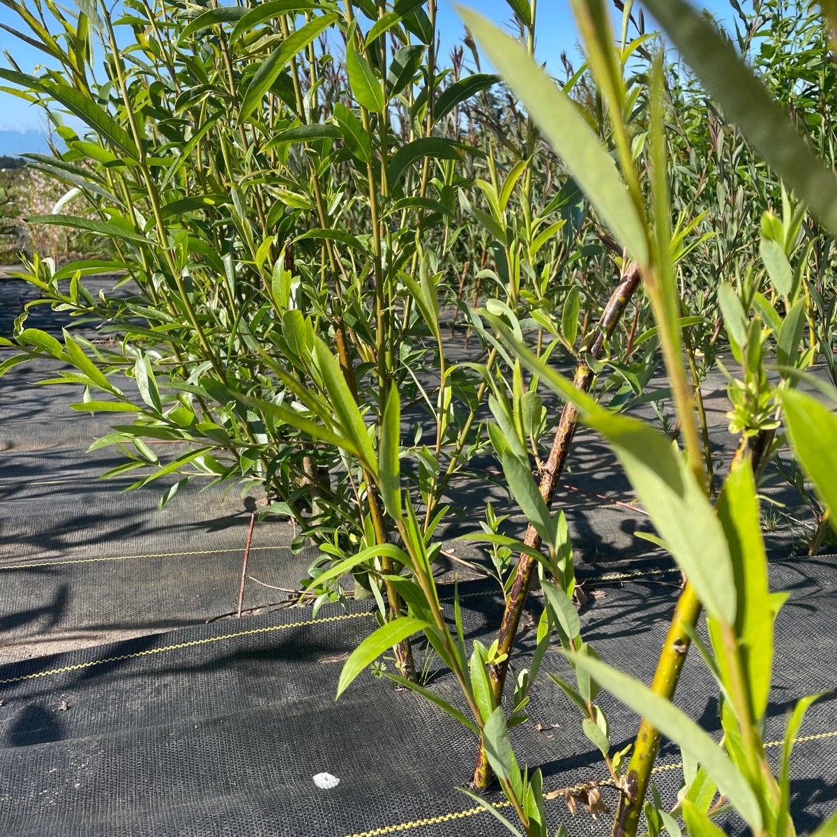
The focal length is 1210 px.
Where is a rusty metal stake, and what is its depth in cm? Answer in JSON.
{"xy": [245, 565], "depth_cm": 140.5}
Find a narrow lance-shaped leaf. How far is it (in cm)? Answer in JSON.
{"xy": [654, 487], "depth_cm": 40.3}
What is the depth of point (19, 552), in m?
1.624
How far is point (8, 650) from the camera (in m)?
1.386
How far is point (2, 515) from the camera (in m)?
1.719
